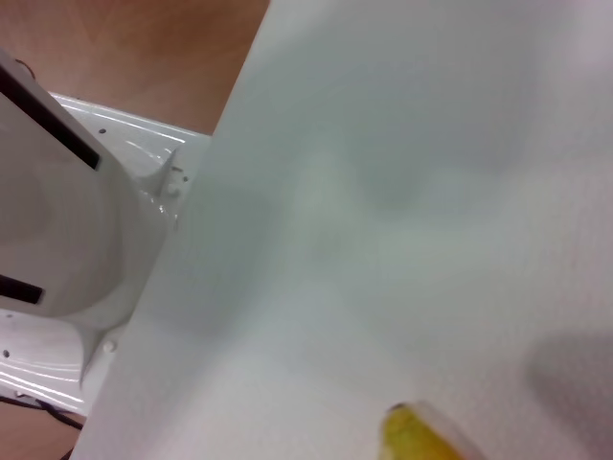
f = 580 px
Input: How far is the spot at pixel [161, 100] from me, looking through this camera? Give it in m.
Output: The depth is 1.25 m.
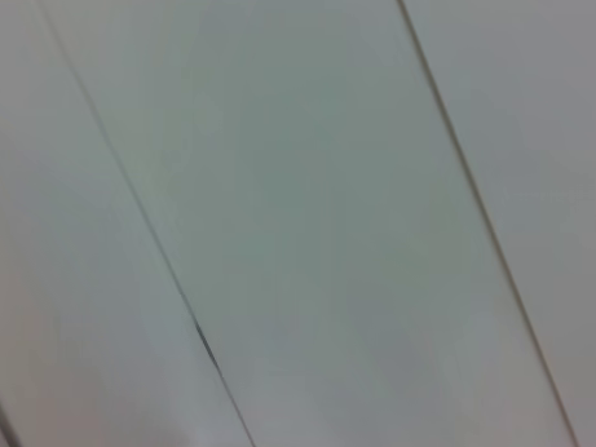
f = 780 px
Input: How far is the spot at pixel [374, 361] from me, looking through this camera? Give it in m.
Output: The depth is 0.58 m.
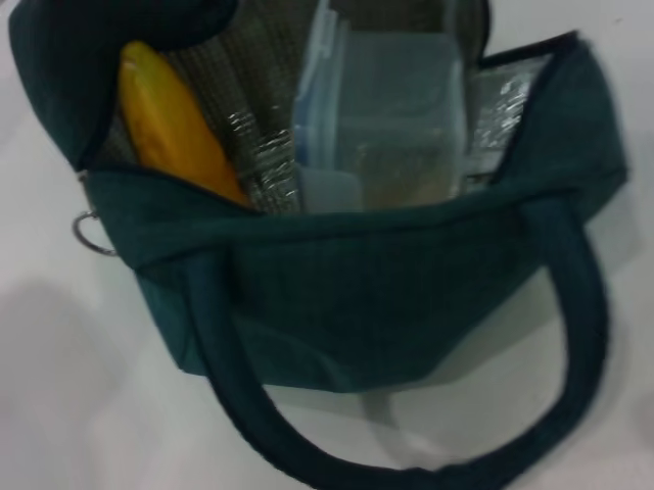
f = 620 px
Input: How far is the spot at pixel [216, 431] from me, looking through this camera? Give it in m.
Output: The depth is 0.32 m.
